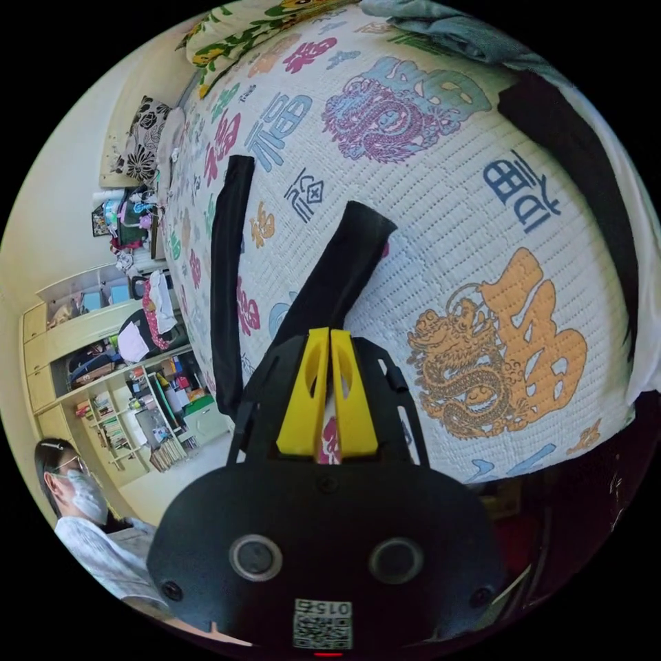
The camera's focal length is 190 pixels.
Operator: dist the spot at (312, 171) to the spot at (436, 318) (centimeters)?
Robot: 16.6
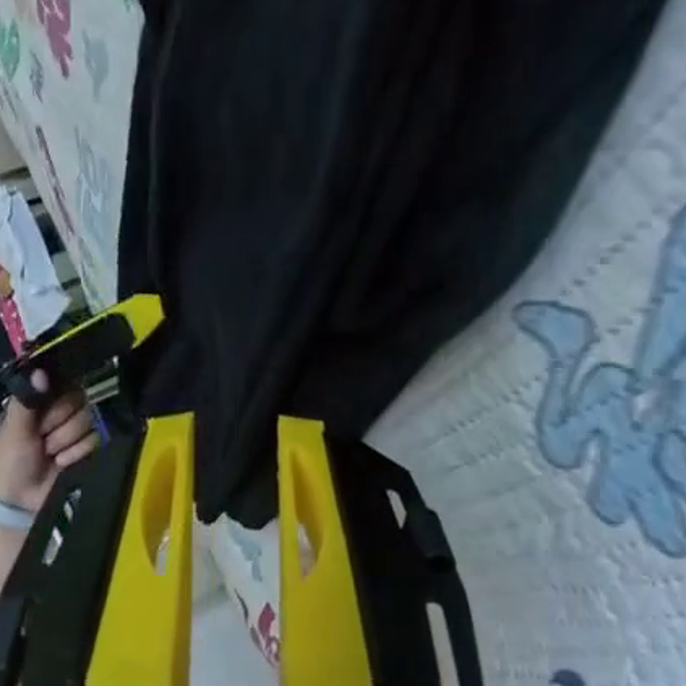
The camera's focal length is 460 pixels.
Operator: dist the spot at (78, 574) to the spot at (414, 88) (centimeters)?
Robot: 10.7
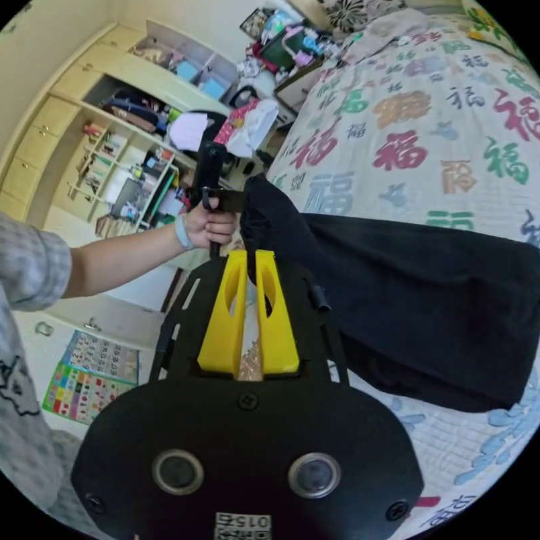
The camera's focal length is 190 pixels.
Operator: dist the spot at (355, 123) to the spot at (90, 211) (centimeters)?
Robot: 204.1
